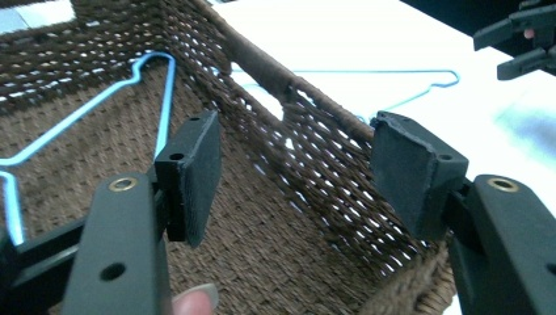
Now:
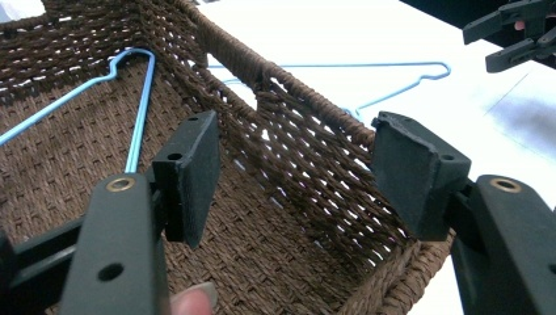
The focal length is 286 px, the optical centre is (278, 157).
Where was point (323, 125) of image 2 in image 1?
[349, 139]
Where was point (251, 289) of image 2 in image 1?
[275, 289]
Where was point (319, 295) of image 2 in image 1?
[338, 297]
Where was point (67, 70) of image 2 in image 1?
[91, 72]
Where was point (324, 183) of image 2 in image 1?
[347, 192]
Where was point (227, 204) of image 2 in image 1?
[250, 207]
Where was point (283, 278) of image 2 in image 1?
[305, 280]
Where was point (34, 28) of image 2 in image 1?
[63, 32]
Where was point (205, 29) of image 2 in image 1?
[233, 40]
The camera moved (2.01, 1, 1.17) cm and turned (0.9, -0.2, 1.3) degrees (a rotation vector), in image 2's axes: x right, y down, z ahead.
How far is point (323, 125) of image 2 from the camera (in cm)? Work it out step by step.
In image 1: (349, 139)
Lens distortion: small
With the camera's turn undone = (349, 139) rotated by (-0.9, 0.2, -1.3) degrees = (350, 142)
Shift in x = 350 - 323 = 27 px
Pixels from centre = 350 - 278 = 72 px
Depth = (focal length · move right - pixels from centre · move ahead) / shift = (286 · 2.01 - 72 · 1.17) / 27 = (574.86 - 84.24) / 27 = 490.62 / 27 = 18.2 cm
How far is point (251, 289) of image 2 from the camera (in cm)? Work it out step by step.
In image 1: (275, 289)
Lens distortion: small
With the camera's turn undone = (275, 289) rotated by (-0.9, 0.2, -1.3) degrees = (279, 295)
Shift in x = 279 - 251 = 28 px
Pixels from centre = 279 - 278 = 1 px
Depth = (focal length · move right - pixels from centre · move ahead) / shift = (286 · 2.01 - 1 · 1.17) / 28 = (574.86 - 1.17) / 28 = 573.69 / 28 = 20.5 cm
